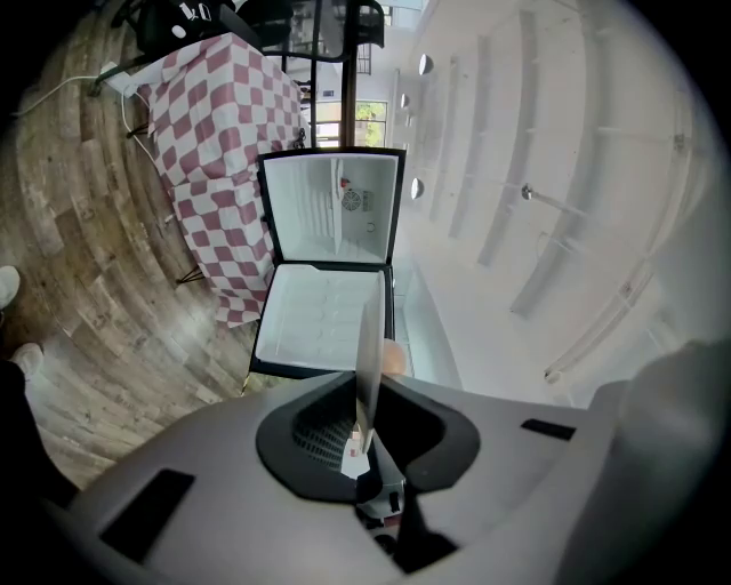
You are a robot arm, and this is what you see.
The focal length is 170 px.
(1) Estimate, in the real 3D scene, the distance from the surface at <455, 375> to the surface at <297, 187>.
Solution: I'd say 2.28 meters.
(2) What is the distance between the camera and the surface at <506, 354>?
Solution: 1.77 meters from the camera.
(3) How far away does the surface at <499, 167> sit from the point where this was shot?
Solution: Roughly 2.17 meters from the viewpoint.
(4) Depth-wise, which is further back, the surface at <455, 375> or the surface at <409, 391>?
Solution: Probably the surface at <455, 375>.
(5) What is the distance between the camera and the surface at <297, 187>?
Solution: The depth is 0.66 meters.
